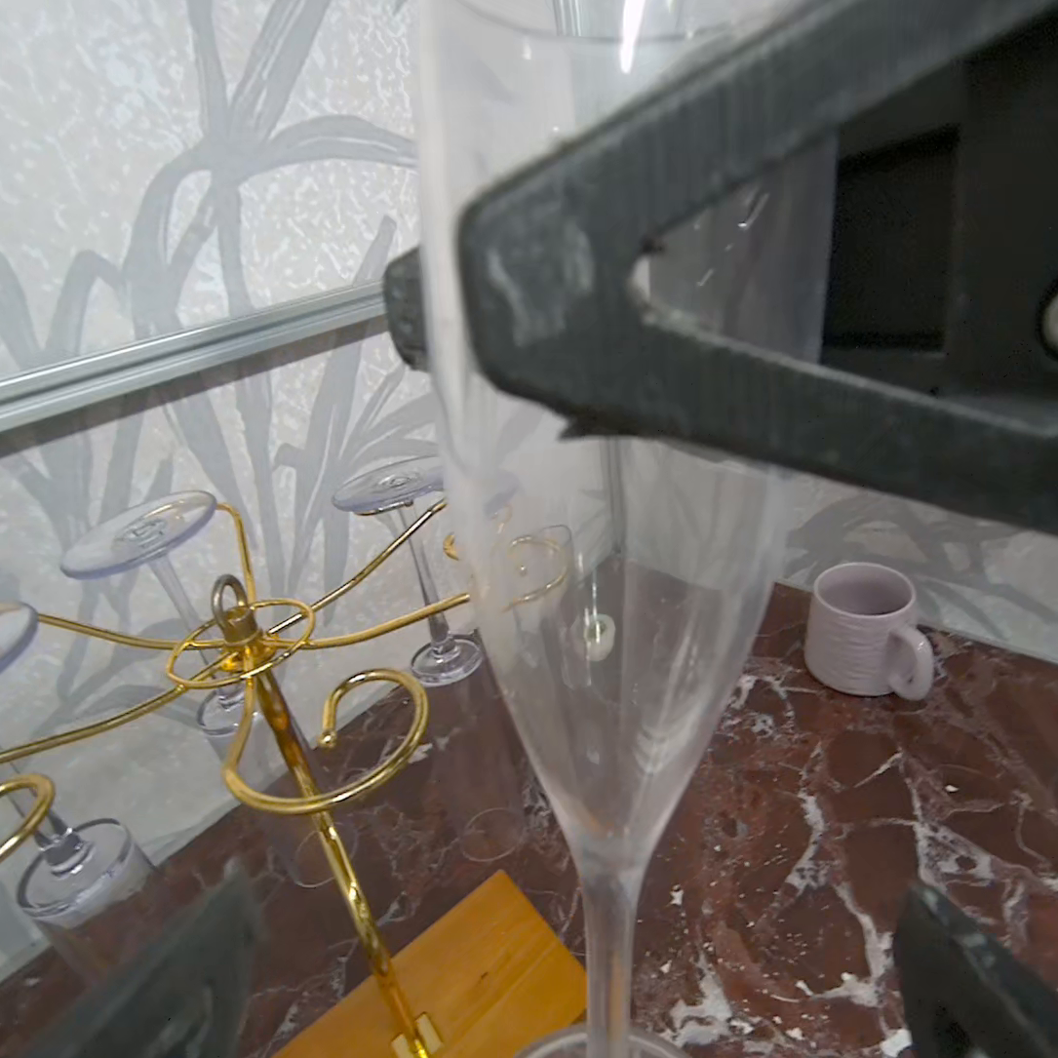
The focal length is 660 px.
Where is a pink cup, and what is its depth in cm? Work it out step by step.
Position in the image: (864, 650)
Edge pixels: (866, 696), (876, 564)
Size in pixels = sqrt((876 - 866)^2 + (696 - 564)^2) = 132 px
Physical size ≈ 12.4 cm
Distance from the camera = focal length * physical size / size in pixels = 660 * 12.4 / 132 = 62.0 cm
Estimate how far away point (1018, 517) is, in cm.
6.8
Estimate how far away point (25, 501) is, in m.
0.51
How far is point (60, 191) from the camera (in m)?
0.48
